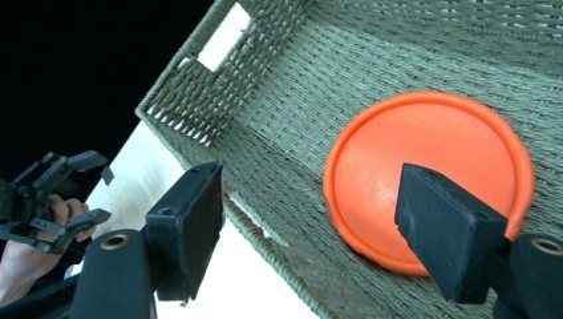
Check which of the spot at (218, 125) and the spot at (392, 227) is farther from the camera. -> The spot at (218, 125)
How far is it from the spot at (160, 243) over to the spot at (267, 217)? -> Approximately 0.203 meters
What depth would a depth sensor at the camera report for the spot at (248, 262)? -> Approximately 0.309 meters
How far back from the spot at (160, 243) is the spot at (315, 251) along the optical axis? -> Approximately 0.186 meters
The spot at (280, 130) — depth? -> Approximately 0.344 meters
Depth reading at the spot at (267, 217)? -> Approximately 0.266 meters
Estimate the distance that separates the spot at (280, 130) and the spot at (392, 227). -> Approximately 0.171 meters
